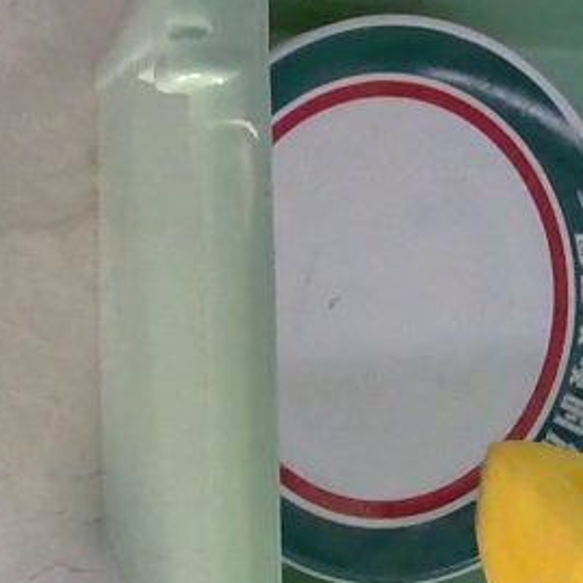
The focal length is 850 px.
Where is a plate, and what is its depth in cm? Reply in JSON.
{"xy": [456, 295], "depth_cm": 29.9}
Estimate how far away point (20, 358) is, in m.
0.291
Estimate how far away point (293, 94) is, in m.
0.273
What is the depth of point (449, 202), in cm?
30.1
